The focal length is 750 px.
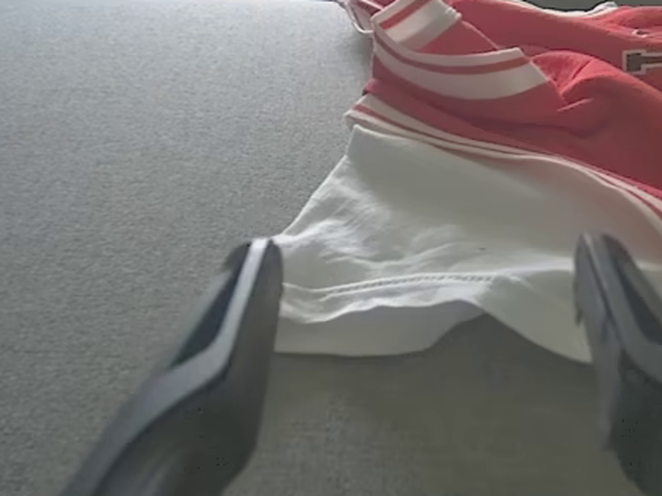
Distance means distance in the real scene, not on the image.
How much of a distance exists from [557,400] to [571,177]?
80mm

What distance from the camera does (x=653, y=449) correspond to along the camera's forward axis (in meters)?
0.077

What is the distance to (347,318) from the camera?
229mm

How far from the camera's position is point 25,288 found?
244 millimetres

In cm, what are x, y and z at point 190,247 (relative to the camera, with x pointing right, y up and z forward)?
(-4.6, 0.1, 25.6)

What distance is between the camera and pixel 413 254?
25.4 cm

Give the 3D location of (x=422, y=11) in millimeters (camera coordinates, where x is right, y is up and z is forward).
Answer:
(36, 96, 293)

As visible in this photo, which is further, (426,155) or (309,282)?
(426,155)

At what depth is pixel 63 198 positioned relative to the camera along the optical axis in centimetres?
27.5

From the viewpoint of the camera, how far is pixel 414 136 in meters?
0.288

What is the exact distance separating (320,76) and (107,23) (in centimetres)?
12.4

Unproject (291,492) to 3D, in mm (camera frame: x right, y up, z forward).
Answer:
(-9, -60, 198)

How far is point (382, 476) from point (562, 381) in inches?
2.39

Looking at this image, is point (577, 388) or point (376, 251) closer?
point (577, 388)

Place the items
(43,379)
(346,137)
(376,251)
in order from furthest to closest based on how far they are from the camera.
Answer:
(346,137) > (376,251) > (43,379)

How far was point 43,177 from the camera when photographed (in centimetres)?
28.5

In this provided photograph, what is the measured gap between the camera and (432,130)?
0.294 metres

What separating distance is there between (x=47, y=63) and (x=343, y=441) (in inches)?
9.51

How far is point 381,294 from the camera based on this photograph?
233 mm

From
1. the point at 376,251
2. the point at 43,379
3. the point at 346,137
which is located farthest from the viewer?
the point at 346,137

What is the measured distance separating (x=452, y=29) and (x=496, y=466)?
0.570 feet

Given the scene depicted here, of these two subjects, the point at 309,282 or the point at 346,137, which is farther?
the point at 346,137

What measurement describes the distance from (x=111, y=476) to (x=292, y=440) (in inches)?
5.48
